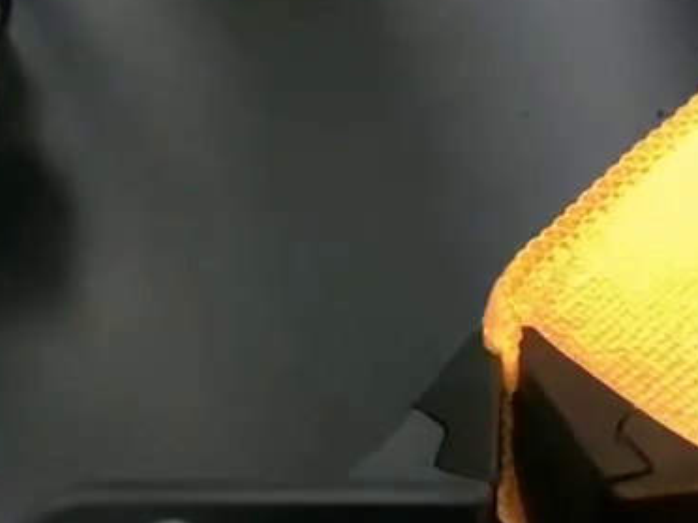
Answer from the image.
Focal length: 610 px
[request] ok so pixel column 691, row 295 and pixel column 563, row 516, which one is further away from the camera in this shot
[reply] pixel column 691, row 295
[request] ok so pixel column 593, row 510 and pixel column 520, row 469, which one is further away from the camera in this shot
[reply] pixel column 520, row 469
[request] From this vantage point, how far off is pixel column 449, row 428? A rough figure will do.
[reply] roughly 7 cm
